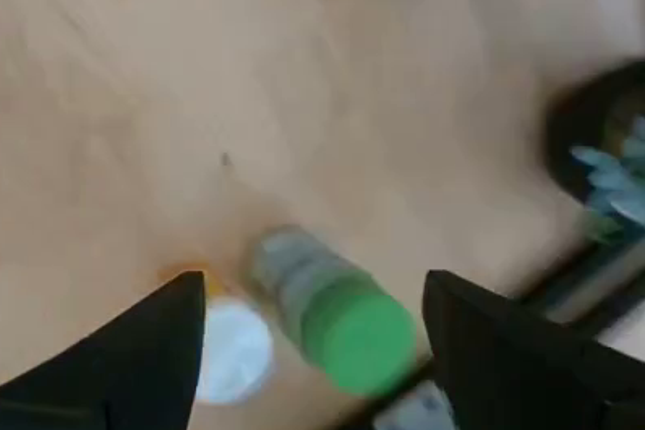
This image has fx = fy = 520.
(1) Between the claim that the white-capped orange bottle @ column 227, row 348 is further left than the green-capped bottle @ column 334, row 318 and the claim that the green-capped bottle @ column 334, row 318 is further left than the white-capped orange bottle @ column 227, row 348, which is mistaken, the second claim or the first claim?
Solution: the second claim
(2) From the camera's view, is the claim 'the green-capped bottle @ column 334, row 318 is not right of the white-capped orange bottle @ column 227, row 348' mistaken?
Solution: yes
